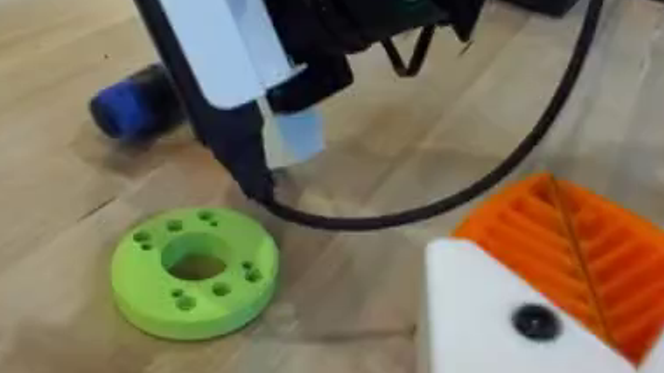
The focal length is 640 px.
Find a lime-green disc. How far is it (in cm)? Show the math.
Pixel: (195, 261)
Endpoints: (113, 274), (275, 274)
Span in the image = 275 - 113 = 162 px
True span ~ 8.5 cm
Depth = focal length * true span / span in the image = 640 * 8.5 / 162 = 33.6 cm
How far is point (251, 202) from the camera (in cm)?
42.8
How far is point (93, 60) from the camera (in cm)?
54.9
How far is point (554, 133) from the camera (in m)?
0.56
